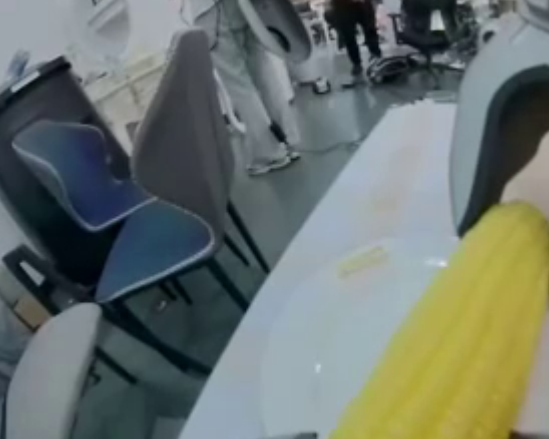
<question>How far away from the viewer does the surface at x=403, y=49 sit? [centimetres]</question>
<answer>305 cm</answer>
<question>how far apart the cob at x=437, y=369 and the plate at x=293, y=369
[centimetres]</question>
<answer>9 cm</answer>
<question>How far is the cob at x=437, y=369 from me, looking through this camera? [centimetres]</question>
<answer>7 cm</answer>
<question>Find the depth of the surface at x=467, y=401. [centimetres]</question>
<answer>6 cm</answer>
